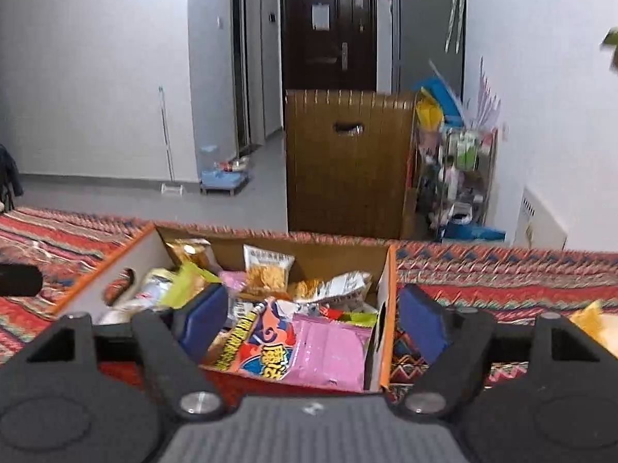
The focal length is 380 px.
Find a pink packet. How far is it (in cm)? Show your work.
Position in the image: (329, 352)
Opposite edges: (294, 348), (365, 359)
Size in the image = sqrt((365 - 294)^2 + (359 - 348)^2) = 72 px
Physical size: about 6.1 cm
Distance = focal length * physical size / size in the image = 380 * 6.1 / 72 = 32.2 cm
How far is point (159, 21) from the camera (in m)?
2.436
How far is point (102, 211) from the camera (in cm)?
252.1
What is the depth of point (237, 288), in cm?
44.1
